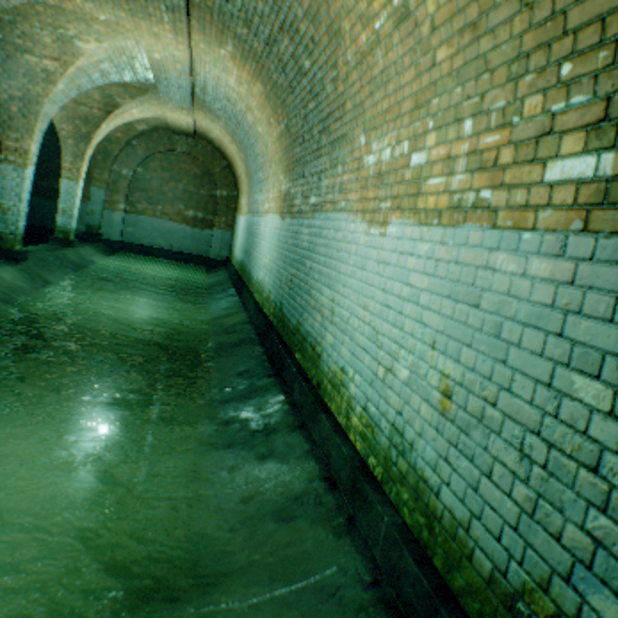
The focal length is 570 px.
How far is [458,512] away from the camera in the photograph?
2.47 m

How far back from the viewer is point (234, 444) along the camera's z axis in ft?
16.2

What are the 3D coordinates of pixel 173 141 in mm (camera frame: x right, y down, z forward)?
(-4772, -6023, 20957)

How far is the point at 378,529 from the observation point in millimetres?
3058

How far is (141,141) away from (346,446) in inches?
754

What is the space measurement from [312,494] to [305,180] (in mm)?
4683

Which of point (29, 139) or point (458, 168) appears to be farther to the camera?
point (29, 139)

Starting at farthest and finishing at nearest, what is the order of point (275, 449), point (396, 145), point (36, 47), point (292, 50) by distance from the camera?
point (36, 47), point (292, 50), point (275, 449), point (396, 145)

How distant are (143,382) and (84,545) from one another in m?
3.54

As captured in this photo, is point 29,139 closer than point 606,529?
No

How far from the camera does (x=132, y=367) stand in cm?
752

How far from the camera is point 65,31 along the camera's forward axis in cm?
998

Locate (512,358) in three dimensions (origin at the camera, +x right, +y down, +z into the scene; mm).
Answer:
(824, 201, 2237)

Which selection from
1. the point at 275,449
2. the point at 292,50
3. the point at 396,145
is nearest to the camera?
the point at 396,145

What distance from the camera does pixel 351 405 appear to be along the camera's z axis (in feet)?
13.8

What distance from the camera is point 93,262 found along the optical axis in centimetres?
1626

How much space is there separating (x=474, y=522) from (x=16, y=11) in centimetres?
1078

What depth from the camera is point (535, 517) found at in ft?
6.40

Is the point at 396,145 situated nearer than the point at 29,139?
Yes

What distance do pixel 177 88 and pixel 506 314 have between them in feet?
40.5

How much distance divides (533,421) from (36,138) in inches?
462

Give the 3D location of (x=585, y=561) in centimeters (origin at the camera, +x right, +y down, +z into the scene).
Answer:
(85, 78, 169)

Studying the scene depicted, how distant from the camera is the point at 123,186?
2099cm
